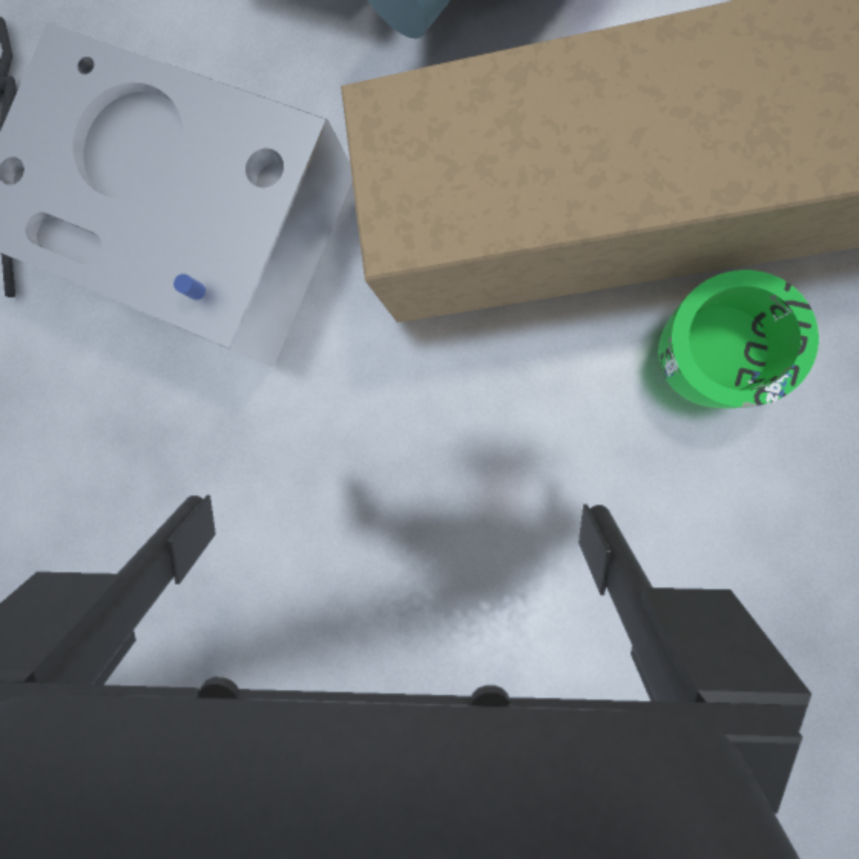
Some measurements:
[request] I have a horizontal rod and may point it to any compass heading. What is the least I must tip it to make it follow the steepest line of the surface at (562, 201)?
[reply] approximately 0°
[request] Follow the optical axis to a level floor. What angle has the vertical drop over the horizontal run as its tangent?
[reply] approximately 82°
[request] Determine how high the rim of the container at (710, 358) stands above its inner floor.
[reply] approximately 2cm
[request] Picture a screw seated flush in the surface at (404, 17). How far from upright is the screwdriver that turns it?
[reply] approximately 90°
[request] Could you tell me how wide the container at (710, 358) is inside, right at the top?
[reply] approximately 3cm
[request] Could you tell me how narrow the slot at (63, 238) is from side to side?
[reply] approximately 1cm
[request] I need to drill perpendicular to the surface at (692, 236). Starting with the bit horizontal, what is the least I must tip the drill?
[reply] approximately 0°
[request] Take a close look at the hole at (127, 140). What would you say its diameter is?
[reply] approximately 4cm
